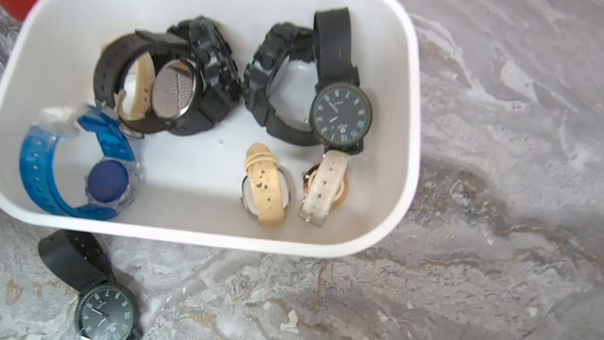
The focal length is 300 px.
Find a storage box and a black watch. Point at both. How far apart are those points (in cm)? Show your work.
Storage box: at (110, 1), depth ≈ 21.9 cm
Black watch: at (74, 257), depth ≈ 19.9 cm
Gap across the image ≈ 16.9 cm
Depth gap = 21.9 - 19.9 = 2.0 cm
Straight-line distance = sqrt(gap across the image^2 + depth gap^2) = sqrt(16.9^2 + 2.0^2) = 17.0 cm
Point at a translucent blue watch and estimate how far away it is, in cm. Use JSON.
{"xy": [113, 177], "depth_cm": 22.1}
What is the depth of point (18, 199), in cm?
17.3
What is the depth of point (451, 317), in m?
0.201
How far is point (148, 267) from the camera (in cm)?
22.4
